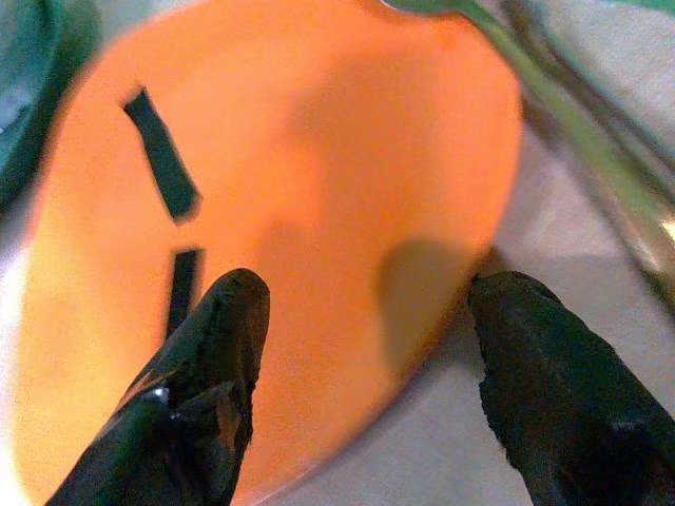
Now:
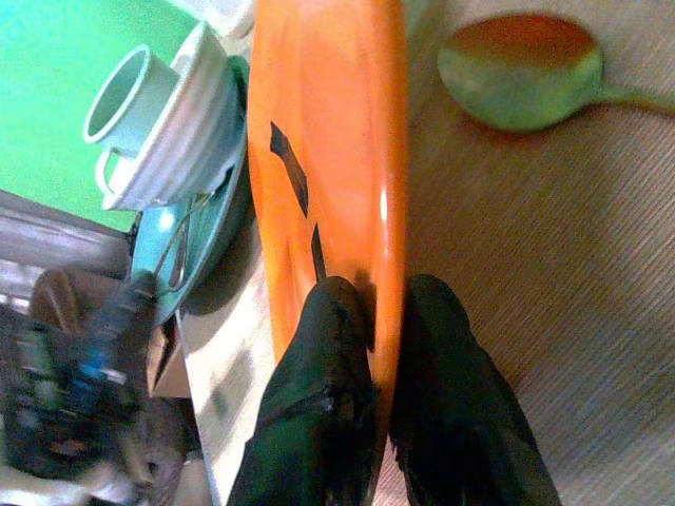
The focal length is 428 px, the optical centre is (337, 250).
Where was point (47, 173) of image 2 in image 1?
out of view
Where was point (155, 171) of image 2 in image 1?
out of view
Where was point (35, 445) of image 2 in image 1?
out of view
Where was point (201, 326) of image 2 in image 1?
out of view
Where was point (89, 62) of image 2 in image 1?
out of view
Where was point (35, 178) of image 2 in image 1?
out of view
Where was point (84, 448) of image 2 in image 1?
out of view
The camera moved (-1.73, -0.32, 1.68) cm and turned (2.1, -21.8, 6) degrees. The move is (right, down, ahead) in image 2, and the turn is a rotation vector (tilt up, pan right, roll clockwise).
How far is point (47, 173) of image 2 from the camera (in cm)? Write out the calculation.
In image 1: out of view, so can't triangulate
Estimated depth ≈ 53.5 cm
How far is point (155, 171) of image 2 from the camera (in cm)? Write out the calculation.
In image 1: out of view, so can't triangulate
Estimated depth ≈ 25.4 cm
